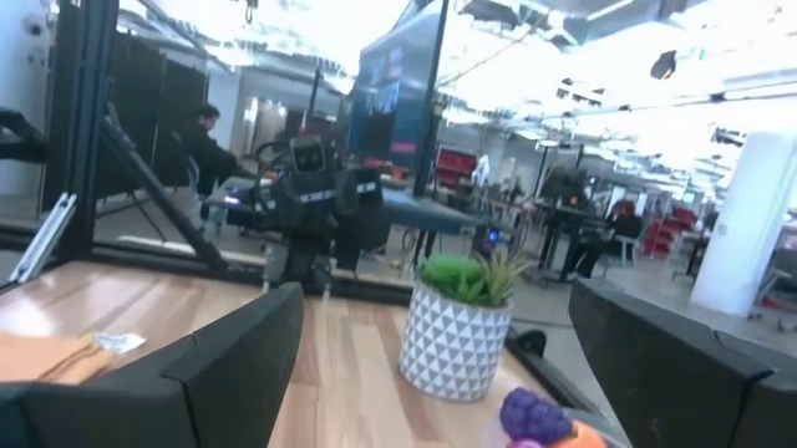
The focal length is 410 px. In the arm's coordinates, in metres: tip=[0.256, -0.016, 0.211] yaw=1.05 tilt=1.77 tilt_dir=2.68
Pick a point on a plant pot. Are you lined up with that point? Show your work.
Plant pot: at (455, 331)
Spot straight below the gripper: below the picture
Offset right in the picture ≈ 0.094 m
Offset up in the picture ≈ 0.349 m
Picture right, in the arm's axes = (cos(yaw), sin(yaw)) = (cos(1.05), sin(1.05)) = (0.498, 0.867)
Picture up, in the arm's axes = (-sin(yaw), cos(yaw)) = (-0.867, 0.498)
Move = offset right · picture right + offset up · picture up = 0.094 · (0.498, 0.867) + 0.349 · (-0.867, 0.498) = (-0.256, 0.255) m
Goal = tip + move = (0.256, -0.016) + (-0.256, 0.255) = (0.000, 0.239) m
Distance to move = √((-0.256)² + 0.255²) = 0.361 m
Lined up (within 0.02 m)? 0.361 ≥ 0.02, so no
